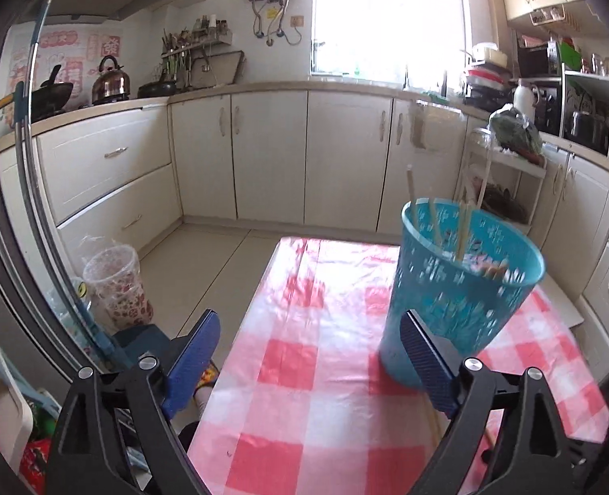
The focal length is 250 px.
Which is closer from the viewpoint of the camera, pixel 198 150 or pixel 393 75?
pixel 198 150

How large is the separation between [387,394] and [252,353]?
145mm

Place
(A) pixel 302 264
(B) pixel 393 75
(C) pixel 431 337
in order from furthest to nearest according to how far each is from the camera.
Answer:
(B) pixel 393 75
(A) pixel 302 264
(C) pixel 431 337

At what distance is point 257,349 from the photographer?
244 millimetres

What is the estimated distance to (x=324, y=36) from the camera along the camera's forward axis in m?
1.18

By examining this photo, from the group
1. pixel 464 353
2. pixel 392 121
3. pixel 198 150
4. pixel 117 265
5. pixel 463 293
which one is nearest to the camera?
pixel 463 293

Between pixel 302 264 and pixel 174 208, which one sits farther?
pixel 174 208

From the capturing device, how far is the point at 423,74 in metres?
1.19

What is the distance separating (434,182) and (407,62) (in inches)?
33.85

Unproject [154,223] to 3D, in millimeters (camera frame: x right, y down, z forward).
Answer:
(-790, -123, 1125)

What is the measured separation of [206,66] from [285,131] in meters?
0.88

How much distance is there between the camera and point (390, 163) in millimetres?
1031

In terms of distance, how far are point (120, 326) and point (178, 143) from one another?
96.4 centimetres

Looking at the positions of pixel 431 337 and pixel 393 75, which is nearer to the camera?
pixel 431 337

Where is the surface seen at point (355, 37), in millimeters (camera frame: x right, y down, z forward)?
(330, -1371, 1153)

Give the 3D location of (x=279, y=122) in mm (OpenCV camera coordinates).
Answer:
(-117, -567, 1019)

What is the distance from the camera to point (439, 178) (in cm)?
101.1

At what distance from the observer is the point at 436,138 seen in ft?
2.72

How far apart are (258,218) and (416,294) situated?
1205 millimetres

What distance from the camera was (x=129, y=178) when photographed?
89.0cm

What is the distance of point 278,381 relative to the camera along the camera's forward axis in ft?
0.70

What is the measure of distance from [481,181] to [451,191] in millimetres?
240

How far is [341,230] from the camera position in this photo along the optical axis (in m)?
1.26
